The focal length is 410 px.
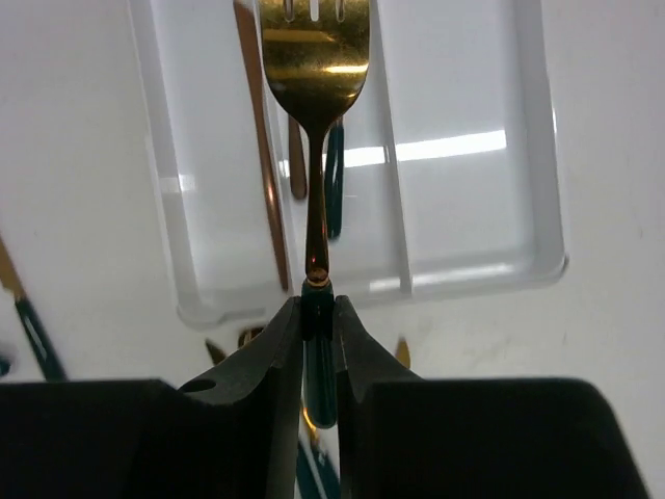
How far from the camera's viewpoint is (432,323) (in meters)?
0.318

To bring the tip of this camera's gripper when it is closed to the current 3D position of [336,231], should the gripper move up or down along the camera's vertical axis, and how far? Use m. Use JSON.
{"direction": "up", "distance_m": 0.035}

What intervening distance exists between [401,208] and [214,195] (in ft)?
0.457

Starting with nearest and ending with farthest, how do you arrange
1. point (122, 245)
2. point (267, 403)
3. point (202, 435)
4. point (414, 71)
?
point (202, 435)
point (267, 403)
point (414, 71)
point (122, 245)

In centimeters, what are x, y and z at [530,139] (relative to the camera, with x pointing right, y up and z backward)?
(14.2, 8.1, -29.5)

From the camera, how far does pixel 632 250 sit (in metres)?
0.308

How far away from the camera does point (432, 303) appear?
316 mm

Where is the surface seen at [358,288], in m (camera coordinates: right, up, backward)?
(0.018, -0.027, -0.311)

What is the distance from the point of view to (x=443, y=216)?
0.304 m

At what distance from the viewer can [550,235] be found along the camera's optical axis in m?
0.297

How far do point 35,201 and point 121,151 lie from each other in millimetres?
78

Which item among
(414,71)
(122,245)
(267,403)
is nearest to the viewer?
(267,403)

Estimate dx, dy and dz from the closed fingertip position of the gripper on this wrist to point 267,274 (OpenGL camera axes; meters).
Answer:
(-0.045, 0.002, -0.162)

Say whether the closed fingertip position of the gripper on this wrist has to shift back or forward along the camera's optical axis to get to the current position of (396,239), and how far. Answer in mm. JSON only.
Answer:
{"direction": "forward", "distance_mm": 157}

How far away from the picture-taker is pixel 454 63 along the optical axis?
29.4 centimetres

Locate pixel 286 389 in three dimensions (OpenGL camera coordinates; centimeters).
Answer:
(-1.1, -3.1, -9.2)

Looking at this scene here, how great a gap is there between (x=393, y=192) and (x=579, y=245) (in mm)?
148

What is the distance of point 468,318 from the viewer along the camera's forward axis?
317mm

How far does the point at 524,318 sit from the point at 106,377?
333mm

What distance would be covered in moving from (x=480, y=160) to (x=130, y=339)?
0.991 feet

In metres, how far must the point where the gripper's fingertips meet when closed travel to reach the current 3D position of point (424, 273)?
0.176

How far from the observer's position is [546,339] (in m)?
0.317

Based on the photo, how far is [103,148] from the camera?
1.012 feet

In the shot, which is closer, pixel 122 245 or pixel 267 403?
pixel 267 403

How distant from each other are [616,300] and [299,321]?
11.66 inches

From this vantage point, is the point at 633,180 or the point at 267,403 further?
the point at 633,180

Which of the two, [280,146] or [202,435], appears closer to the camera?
[202,435]
